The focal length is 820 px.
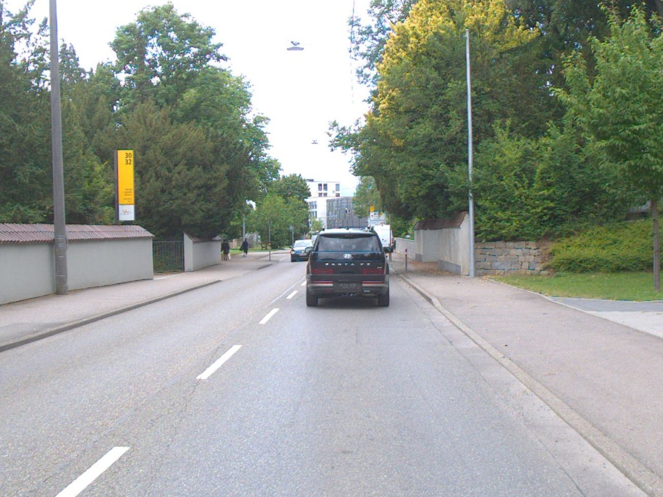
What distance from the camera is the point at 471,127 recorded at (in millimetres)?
28538

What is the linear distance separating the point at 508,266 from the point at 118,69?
109ft

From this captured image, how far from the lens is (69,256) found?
955 inches

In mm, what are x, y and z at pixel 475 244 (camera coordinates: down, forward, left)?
(-147, 29043, -5110)

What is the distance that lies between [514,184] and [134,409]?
72.3 ft

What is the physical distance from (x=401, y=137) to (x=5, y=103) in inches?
543

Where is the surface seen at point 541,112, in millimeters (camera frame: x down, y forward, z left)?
(-6135, 38729, -9907)

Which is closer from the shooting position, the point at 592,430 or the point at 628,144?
the point at 592,430

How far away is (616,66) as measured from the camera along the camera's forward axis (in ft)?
59.4

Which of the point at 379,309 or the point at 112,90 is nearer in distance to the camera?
the point at 379,309

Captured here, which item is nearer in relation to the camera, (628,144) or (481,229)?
(628,144)

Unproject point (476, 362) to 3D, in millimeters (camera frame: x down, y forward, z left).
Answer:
(1392, 10451, -1840)

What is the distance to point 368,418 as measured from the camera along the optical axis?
715 centimetres

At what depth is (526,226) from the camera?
2774 centimetres

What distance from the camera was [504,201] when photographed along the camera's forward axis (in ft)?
92.4

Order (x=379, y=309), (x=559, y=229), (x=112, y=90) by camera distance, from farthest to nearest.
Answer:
(x=112, y=90) > (x=559, y=229) > (x=379, y=309)

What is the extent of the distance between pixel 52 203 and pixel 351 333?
1481 cm

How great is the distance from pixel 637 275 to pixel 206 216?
2452cm

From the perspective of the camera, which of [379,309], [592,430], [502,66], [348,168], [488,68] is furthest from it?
[348,168]

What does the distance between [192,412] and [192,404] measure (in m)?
0.37

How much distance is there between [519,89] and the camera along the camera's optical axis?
109ft

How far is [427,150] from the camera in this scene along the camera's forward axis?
29901 millimetres

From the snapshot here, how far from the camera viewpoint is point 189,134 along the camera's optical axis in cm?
4482
